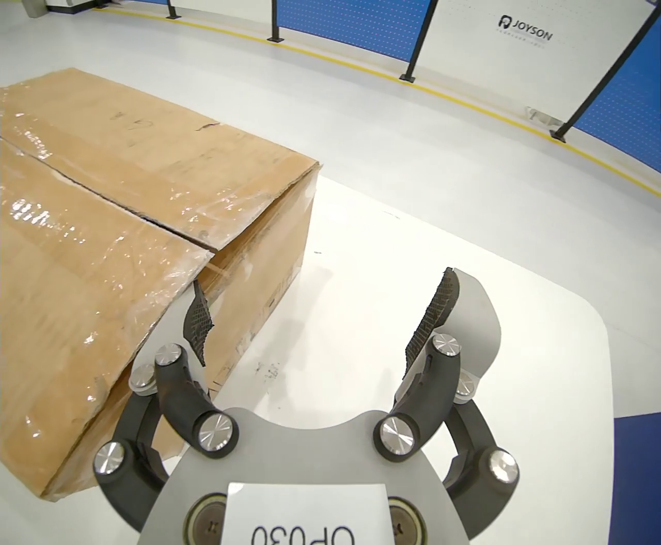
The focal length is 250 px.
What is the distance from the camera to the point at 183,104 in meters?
1.628

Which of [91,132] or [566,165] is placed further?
[566,165]

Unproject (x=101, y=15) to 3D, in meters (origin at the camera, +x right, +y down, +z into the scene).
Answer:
(-2.515, -2.980, 2.555)

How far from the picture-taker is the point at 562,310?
0.340 metres

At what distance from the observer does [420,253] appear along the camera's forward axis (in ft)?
1.202

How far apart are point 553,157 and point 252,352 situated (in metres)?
2.726

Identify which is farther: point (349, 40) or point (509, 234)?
point (349, 40)

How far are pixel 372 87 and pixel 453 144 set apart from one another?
88.3 cm

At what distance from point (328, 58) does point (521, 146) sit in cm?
191.1

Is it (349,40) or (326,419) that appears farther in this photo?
(349,40)

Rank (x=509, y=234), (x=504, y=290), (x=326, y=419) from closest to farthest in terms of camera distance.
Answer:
(x=326, y=419) < (x=504, y=290) < (x=509, y=234)

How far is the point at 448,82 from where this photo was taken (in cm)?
211.4

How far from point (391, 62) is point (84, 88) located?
278.0 centimetres

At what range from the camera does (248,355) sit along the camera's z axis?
275mm

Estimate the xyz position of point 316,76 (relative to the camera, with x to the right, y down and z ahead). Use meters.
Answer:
(0.004, -1.621, 2.049)

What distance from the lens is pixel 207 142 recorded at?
0.191 meters

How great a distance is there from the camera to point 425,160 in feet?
5.188

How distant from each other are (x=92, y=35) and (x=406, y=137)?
322.0 cm

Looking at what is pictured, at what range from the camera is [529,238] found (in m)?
1.337

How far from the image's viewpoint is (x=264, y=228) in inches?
6.51

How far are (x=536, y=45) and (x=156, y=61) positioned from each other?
3.047m

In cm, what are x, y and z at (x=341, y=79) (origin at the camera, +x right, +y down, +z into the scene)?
(21.4, -161.8, 207.0)

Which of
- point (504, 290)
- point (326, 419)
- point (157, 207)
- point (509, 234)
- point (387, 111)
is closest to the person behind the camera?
point (157, 207)
